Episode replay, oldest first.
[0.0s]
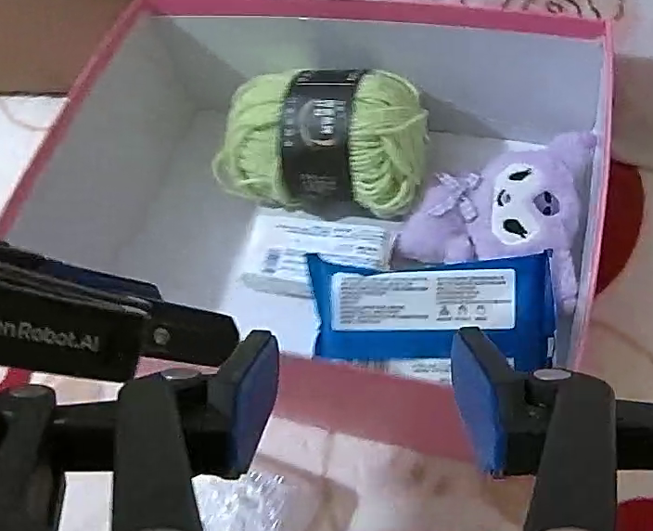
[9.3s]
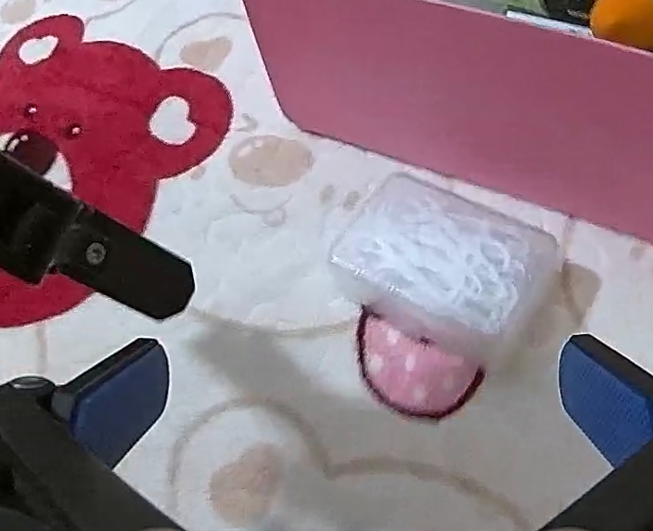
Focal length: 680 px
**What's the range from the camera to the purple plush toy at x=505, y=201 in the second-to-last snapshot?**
35.3 centimeters

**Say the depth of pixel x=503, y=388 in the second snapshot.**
28.0 centimeters

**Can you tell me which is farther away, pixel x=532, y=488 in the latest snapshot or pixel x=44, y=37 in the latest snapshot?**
pixel x=44, y=37 in the latest snapshot

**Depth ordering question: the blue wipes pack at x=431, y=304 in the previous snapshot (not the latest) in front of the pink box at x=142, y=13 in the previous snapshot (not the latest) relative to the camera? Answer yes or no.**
yes

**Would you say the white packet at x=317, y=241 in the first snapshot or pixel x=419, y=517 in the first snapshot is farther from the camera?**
the white packet at x=317, y=241 in the first snapshot

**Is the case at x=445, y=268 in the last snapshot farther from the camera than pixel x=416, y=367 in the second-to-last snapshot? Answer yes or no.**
no

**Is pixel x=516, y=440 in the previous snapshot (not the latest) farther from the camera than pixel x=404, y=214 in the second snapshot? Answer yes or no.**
no

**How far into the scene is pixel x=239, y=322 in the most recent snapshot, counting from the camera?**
31.8 centimeters

